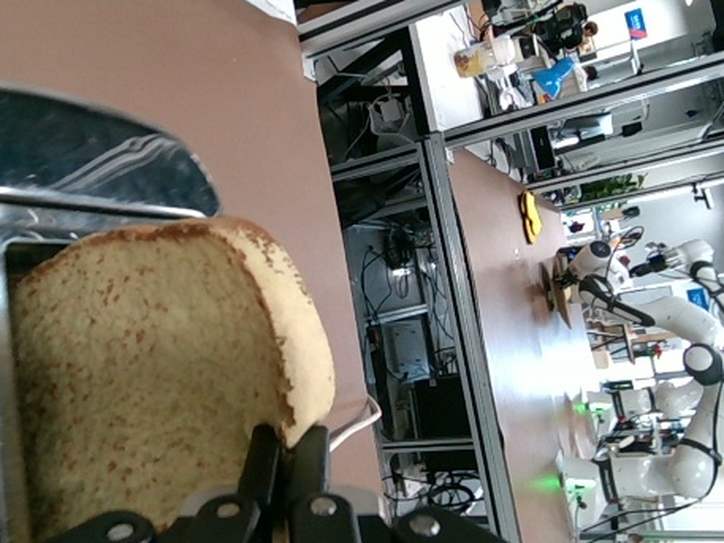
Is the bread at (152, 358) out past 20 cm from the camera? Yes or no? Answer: No
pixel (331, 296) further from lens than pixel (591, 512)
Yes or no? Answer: No
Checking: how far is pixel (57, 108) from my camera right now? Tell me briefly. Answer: The depth is 19.4 cm.
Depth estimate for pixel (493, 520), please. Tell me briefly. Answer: 132.0 cm or so.
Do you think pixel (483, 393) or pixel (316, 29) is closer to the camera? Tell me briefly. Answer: Pixel (316, 29) is in front.
